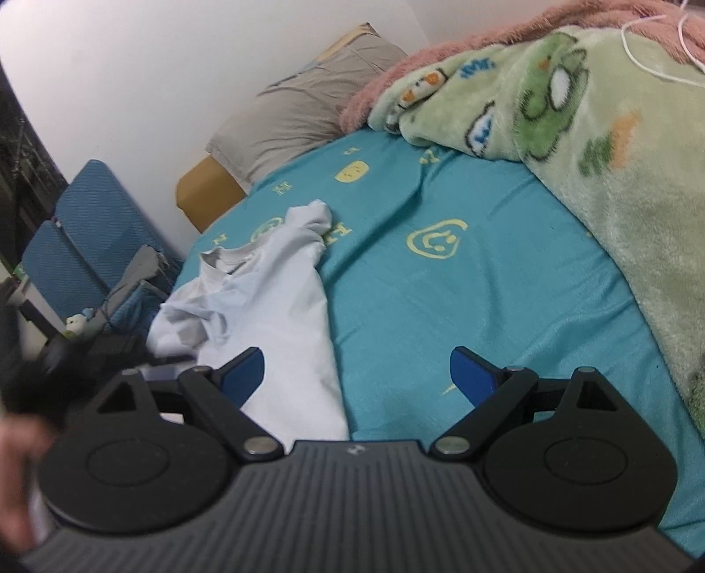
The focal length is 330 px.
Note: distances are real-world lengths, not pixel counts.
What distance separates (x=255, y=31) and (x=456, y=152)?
930 millimetres

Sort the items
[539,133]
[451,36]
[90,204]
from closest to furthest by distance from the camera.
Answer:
1. [539,133]
2. [451,36]
3. [90,204]

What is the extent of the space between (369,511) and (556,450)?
3.9 cm

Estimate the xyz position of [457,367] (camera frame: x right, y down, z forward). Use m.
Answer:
(0.040, 0.037, 0.124)

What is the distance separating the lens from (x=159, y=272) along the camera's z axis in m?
0.962

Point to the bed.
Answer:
(463, 281)

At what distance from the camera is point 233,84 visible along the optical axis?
95.8cm

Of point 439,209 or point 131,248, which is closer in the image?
point 439,209

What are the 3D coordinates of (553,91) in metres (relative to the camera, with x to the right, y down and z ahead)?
(0.215, -0.201, 0.272)

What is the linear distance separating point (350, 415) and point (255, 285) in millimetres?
209

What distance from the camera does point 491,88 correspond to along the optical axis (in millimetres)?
404

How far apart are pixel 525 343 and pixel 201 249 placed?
0.807 metres

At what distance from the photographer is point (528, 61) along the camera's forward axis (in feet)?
1.011

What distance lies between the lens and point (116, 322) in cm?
84.5

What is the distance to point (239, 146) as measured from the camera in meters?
0.892

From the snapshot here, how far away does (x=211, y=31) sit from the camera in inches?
32.86

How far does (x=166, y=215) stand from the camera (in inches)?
45.12

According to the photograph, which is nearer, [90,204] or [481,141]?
[481,141]
